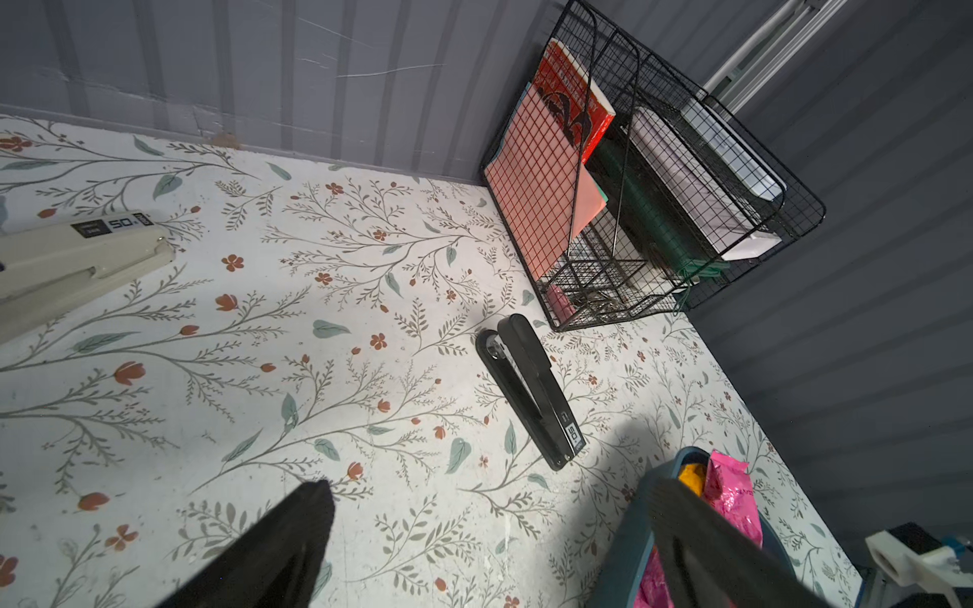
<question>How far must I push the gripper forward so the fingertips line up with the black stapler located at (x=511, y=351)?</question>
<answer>About 23.2 cm.</answer>
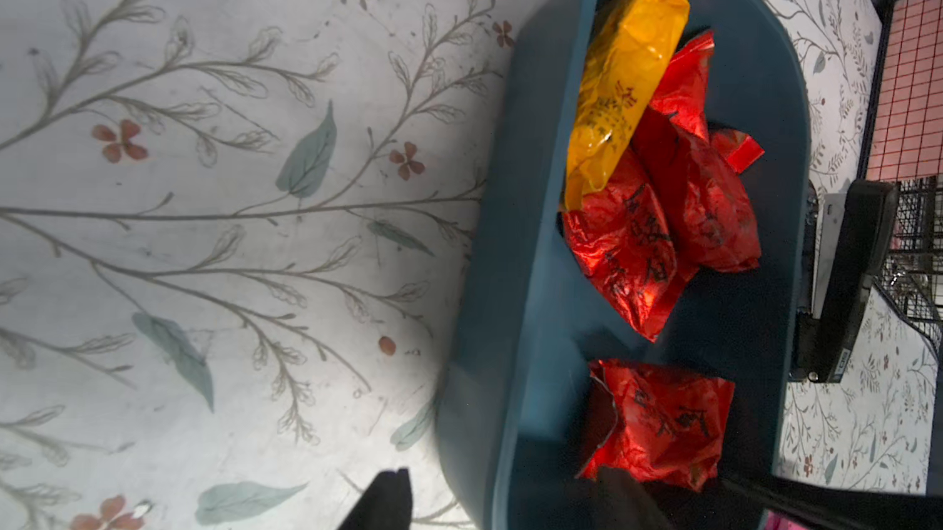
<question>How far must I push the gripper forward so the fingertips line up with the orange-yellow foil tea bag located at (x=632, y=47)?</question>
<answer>About 10.4 cm.</answer>
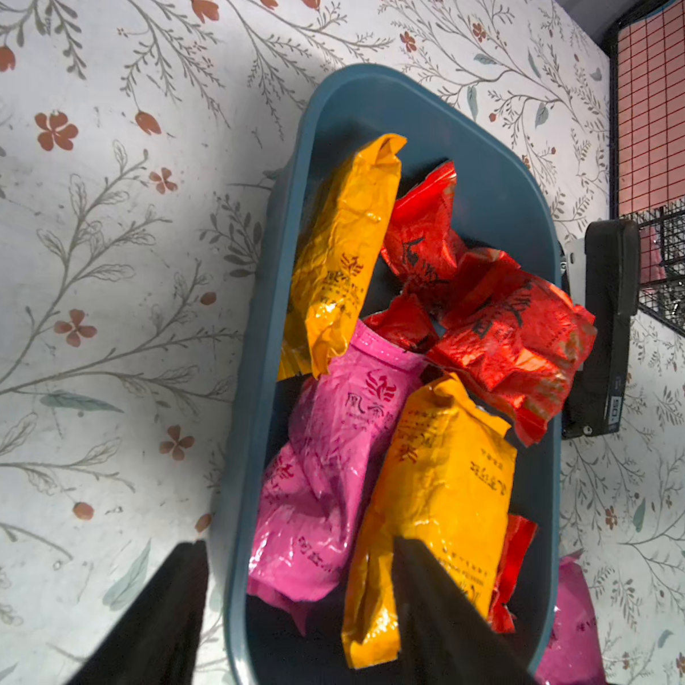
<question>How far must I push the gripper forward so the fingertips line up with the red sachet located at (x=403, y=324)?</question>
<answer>About 11.9 cm.</answer>
